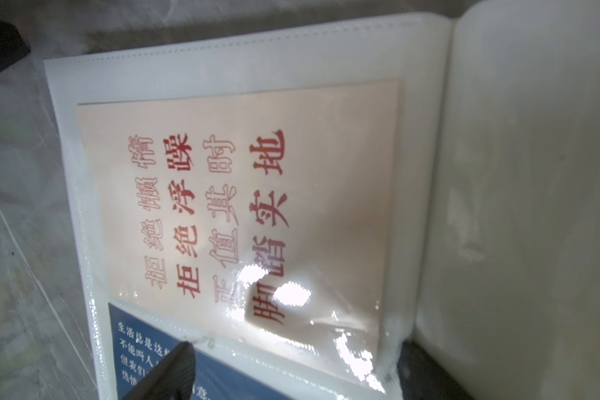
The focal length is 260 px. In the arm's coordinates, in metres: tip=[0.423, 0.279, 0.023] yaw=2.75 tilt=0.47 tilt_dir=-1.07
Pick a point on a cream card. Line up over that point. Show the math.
Cream card: at (245, 186)
Spot straight below the gripper: (307, 339)
Gap right in the picture ≈ -0.023 m
Gap up in the picture ≈ 0.056 m
Picture right, in the arm's axes = (cos(yaw), sin(yaw)) = (cos(2.75), sin(2.75)) = (-0.924, 0.382)
Picture up, in the arm's axes = (-sin(yaw), cos(yaw)) = (-0.382, -0.924)
Move = gap right × picture right + gap up × picture up = -0.023 × (-0.924, 0.382) + 0.056 × (-0.382, -0.924) = (0.000, -0.061) m
New position = tip + move = (0.423, 0.279) + (0.000, -0.061) = (0.423, 0.218) m
Length of the move = √(0.000² + (-0.061)²) = 0.061 m
Lined up before the move (within 0.02 m)? 0.061 ≥ 0.02, so no
